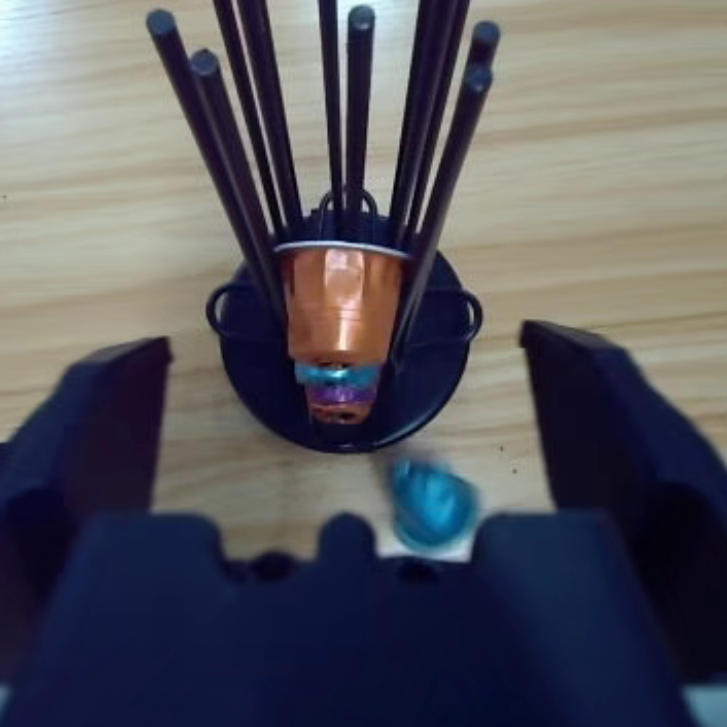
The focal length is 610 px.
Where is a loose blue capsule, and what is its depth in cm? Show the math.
Location: (429, 503)
Endpoints: (394, 505), (478, 505)
Size in the image = 478 - 394 = 84 px
Physical size ≈ 3.5 cm
Distance = focal length × physical size / size in the image = 610 × 3.5 / 84 = 25.4 cm
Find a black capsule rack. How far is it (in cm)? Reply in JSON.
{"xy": [435, 371], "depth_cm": 26.5}
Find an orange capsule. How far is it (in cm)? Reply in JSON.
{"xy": [347, 303], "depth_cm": 13.9}
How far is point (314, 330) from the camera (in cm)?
14.2
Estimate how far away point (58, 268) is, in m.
0.281
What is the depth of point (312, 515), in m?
0.259
